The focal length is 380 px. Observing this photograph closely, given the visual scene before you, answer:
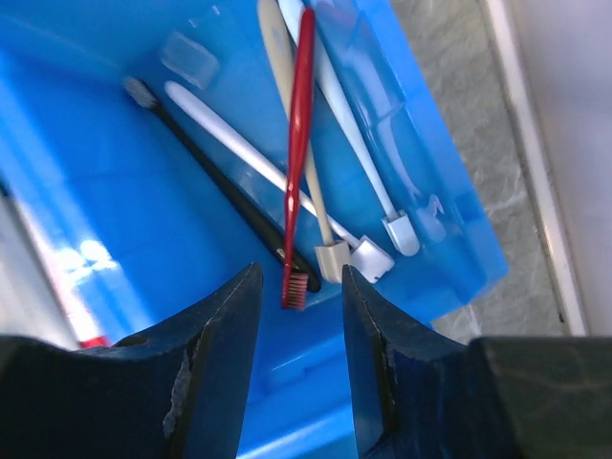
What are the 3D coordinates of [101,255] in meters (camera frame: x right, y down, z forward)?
(-0.087, 0.012, 0.154)

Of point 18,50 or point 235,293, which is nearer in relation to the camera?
point 235,293

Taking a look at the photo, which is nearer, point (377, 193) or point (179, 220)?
point (179, 220)

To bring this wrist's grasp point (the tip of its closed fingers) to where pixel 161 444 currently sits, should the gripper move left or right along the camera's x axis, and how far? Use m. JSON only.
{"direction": "left", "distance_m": 0.020}

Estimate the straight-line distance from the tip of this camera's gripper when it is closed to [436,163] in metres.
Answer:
0.07

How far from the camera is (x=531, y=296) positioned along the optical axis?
26.5cm

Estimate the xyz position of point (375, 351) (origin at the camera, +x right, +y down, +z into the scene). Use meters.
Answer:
(0.011, 0.023, 0.069)

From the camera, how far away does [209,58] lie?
240 millimetres

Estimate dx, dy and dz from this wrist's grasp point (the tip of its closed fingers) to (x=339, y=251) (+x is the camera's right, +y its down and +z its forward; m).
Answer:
(0.022, -0.004, 0.087)

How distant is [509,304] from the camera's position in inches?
10.49

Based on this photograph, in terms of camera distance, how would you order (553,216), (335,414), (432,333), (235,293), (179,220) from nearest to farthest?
(432,333)
(235,293)
(335,414)
(179,220)
(553,216)

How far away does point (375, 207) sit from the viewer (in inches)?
9.99

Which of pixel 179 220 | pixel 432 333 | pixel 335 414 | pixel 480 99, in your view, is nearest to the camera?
pixel 432 333

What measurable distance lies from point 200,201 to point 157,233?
0.219 feet

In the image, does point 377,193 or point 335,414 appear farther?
point 377,193

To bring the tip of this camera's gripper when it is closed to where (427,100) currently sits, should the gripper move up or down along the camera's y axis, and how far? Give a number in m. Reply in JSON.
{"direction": "up", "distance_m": 0.066}

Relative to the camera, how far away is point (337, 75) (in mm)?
239

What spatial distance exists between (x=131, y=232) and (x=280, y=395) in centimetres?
11.2

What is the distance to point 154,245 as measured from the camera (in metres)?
0.18

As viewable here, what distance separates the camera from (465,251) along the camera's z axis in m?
0.17

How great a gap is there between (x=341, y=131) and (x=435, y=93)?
65 millimetres

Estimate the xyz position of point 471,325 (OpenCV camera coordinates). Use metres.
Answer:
(0.115, 0.071, 0.269)

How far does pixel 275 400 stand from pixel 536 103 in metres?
0.26

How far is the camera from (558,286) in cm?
26.7

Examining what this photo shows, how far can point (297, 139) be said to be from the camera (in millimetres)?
228

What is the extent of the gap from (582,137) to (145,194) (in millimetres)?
268

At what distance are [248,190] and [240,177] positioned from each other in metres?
0.01
